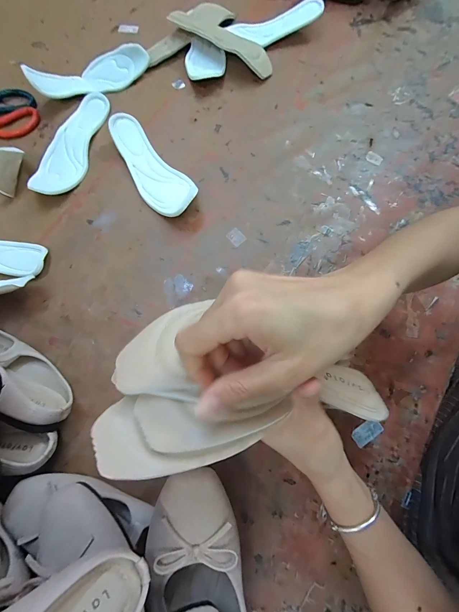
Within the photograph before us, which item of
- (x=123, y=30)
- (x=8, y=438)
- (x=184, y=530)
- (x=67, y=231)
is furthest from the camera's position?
(x=123, y=30)

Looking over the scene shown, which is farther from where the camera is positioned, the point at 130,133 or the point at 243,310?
the point at 130,133

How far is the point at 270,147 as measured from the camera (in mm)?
482

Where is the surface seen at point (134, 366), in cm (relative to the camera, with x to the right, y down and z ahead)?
(-6.9, 4.4, 20.2)

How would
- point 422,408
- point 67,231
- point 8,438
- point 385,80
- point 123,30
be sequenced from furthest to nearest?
point 123,30 → point 385,80 → point 67,231 → point 422,408 → point 8,438

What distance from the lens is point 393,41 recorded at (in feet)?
1.837

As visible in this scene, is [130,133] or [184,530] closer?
[184,530]

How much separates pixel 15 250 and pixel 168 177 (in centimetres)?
25.4

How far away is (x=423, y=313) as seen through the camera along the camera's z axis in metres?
0.393

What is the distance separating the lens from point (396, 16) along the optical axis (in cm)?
57.5

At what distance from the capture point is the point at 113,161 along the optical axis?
472 mm

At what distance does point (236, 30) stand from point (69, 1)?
0.400m

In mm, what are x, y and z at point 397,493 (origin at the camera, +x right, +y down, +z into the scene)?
(198, 221, 329)

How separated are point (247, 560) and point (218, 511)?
11.5cm

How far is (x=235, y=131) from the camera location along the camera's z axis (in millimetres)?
486

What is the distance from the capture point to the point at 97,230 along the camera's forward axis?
42.7cm

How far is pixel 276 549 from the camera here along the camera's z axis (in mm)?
312

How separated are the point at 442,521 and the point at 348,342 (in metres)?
0.366

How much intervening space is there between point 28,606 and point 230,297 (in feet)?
0.754

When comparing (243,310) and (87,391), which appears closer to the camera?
(243,310)

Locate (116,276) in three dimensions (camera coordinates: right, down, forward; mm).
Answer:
(-165, -44, 409)

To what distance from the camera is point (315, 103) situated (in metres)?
0.503

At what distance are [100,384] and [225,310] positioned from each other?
0.935 feet
